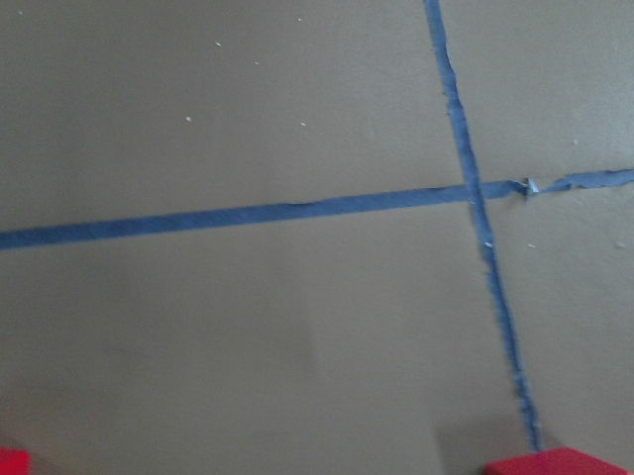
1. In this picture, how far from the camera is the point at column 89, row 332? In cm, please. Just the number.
24.2
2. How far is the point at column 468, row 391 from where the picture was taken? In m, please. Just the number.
0.249
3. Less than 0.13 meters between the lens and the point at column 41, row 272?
No
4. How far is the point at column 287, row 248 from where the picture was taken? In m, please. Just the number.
0.258
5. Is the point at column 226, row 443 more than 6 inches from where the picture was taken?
Yes
